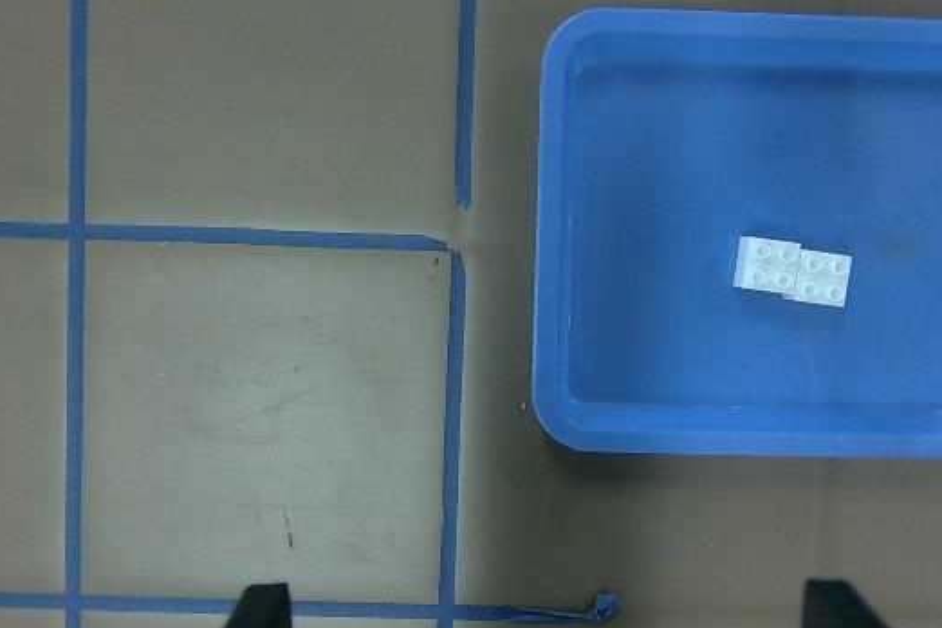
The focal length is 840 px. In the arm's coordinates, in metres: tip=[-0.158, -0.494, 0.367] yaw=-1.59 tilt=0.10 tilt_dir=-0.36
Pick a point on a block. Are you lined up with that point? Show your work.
Block: at (767, 260)
Spot straight below the gripper: (492, 368)
Gap right in the image ≈ 0.172 m
Gap up in the image ≈ 0.066 m
Image right, in the arm's axes = (cos(yaw), sin(yaw)) = (cos(-1.59), sin(-1.59)) = (-0.019, -1.000)
Image up, in the arm's axes = (-sin(yaw), cos(yaw)) = (1.000, -0.019)
Move = gap right · image right + gap up · image up = 0.172 · (-0.019, -1.000) + 0.066 · (1.000, -0.019) = (0.063, -0.173) m
Target = tip + move = (-0.158, -0.494) + (0.063, -0.173) = (-0.095, -0.667) m
Length of the move = √(0.063² + (-0.173)²) = 0.184 m
Lined up (within 0.02 m)? 0.184 ≥ 0.02, so no
